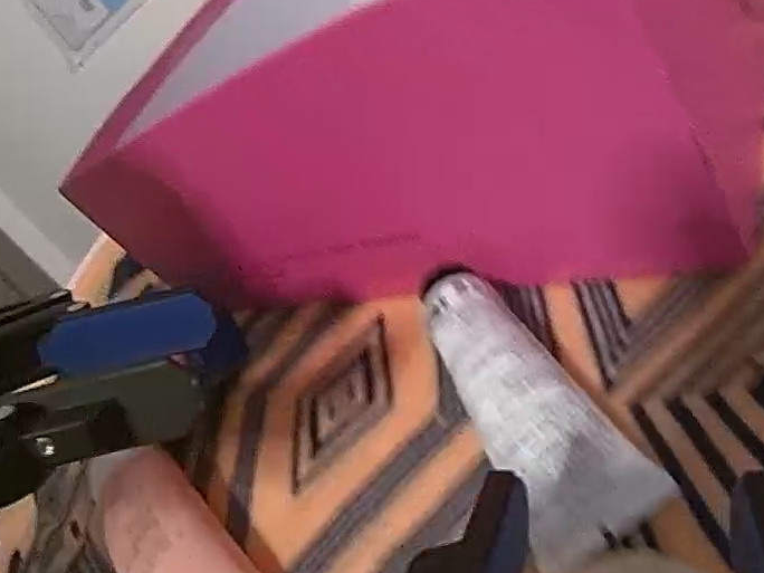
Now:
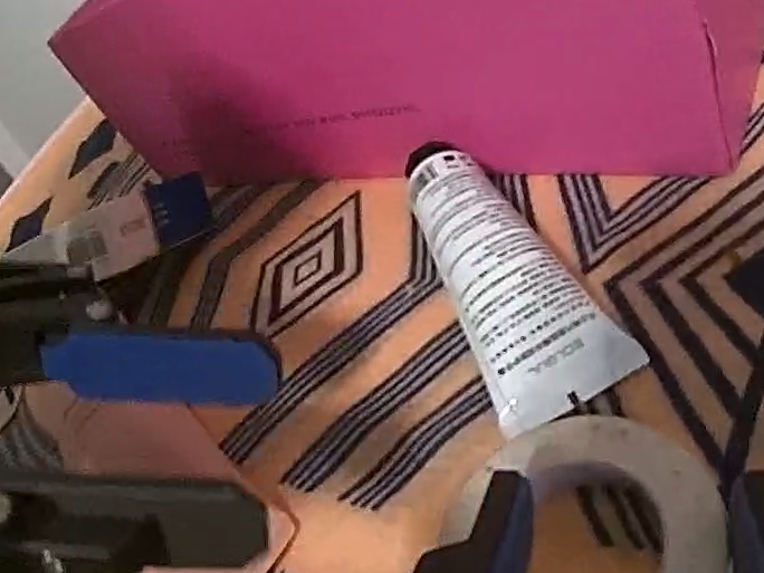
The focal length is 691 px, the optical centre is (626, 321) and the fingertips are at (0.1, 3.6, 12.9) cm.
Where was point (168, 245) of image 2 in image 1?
[207, 386]
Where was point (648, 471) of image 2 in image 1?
out of view
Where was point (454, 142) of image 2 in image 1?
[464, 263]
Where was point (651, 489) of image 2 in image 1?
out of view
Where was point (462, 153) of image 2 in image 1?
[473, 277]
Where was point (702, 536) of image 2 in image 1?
out of view
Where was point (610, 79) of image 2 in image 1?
[606, 191]
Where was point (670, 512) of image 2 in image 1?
out of view
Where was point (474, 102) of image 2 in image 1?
[476, 224]
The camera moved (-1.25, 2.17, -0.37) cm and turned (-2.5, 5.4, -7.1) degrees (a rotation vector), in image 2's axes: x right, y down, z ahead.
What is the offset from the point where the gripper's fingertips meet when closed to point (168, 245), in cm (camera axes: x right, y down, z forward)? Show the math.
In image 1: (207, 386)
Lens distortion: too large to triangulate
Depth ≈ 22.4 cm
Right of the camera ≈ -17.8 cm
Down from the camera ≈ -2.9 cm
Offset = (right, down, depth) − fingertips = (-17.8, -2.9, 22.4) − (0.1, 3.6, 12.9) = (-17.9, -6.5, 9.5) cm
Is that point where the fingertips would close? no
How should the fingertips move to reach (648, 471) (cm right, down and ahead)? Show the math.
In image 1: out of view, so can't triangulate
Depth ≈ 13.4 cm
Right of the camera = (x − centre x) × depth ÷ focal length = (648 − 626) × 13.4 ÷ 691 = 0.4 cm
Down from the camera = (y − centre y) × depth ÷ focal length = (471 − 321) × 13.4 ÷ 691 = 2.9 cm
Offset = (right, down, depth) − fingertips = (0.4, 2.9, 13.4) − (0.1, 3.6, 12.9) = (0.3, -0.7, 0.5) cm
Is that point where the fingertips would close? maybe
